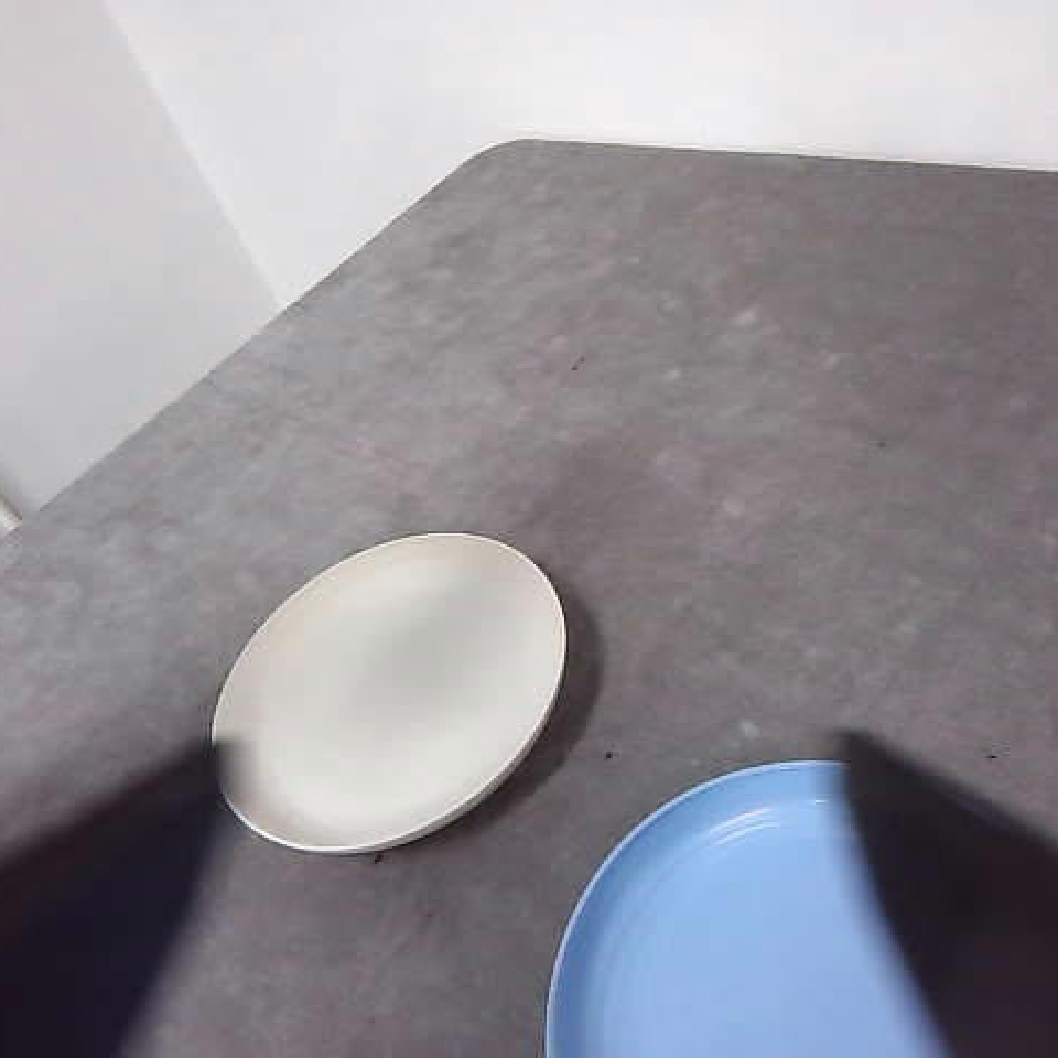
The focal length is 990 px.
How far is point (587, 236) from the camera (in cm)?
81.6
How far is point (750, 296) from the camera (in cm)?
69.1
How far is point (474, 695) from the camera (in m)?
0.519
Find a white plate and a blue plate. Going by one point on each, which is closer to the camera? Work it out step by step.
White plate: at (395, 691), depth ~ 54.9 cm
Blue plate: at (759, 937), depth ~ 39.2 cm
Comparison: 39.2 < 54.9
Answer: blue plate
